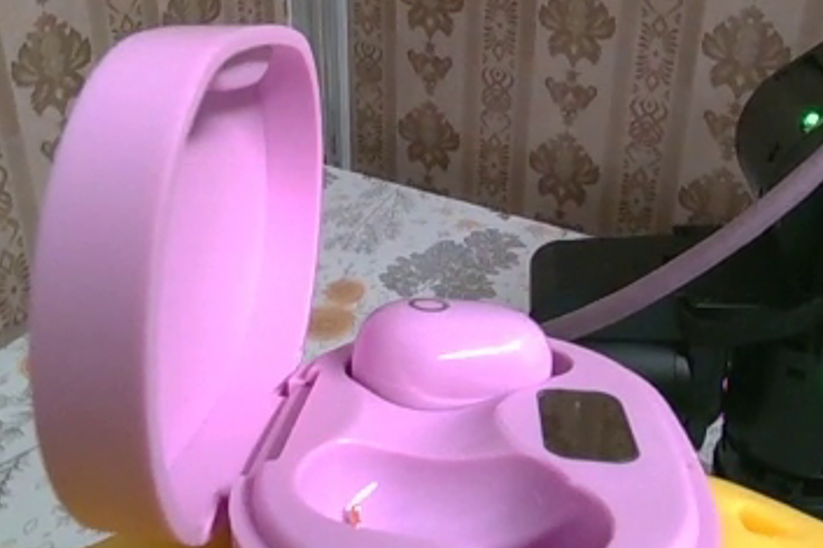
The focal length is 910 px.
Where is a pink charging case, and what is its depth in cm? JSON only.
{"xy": [469, 509], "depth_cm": 7.6}
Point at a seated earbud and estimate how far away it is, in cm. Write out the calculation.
Pixel: (427, 353)
Edges: (353, 354), (551, 354)
Size in pixels = 551 - 353 = 198 px
Physical size ≈ 2.1 cm
Distance from the camera = focal length × physical size / size in pixels = 910 × 2.1 / 198 = 9.7 cm
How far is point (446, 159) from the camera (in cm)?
88.9
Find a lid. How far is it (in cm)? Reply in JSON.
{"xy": [173, 176], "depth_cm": 5.6}
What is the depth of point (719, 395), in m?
0.302
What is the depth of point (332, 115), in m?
0.913
